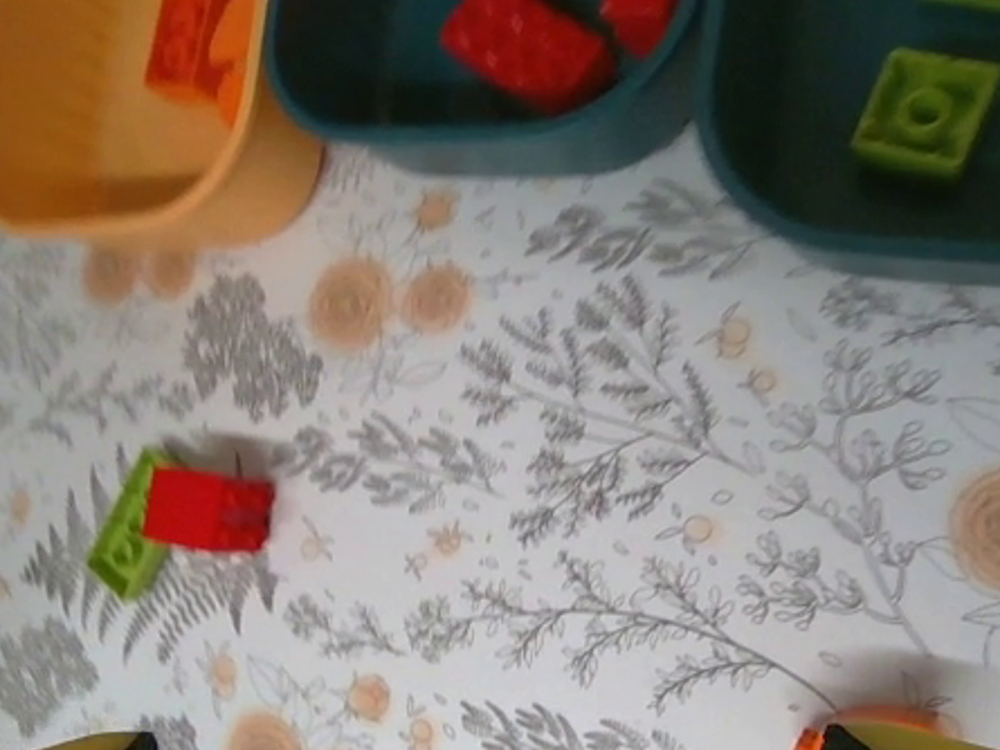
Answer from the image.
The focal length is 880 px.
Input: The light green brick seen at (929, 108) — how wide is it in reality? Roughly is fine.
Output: 0.03 meters
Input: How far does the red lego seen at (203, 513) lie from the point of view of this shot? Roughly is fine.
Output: 0.35 meters
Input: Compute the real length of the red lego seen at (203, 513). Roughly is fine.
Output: 0.05 meters
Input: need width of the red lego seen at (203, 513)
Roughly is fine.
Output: 0.03 meters
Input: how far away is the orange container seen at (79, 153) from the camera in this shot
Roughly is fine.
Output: 0.43 meters
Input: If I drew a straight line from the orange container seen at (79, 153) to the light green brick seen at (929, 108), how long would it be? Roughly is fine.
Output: 0.38 meters
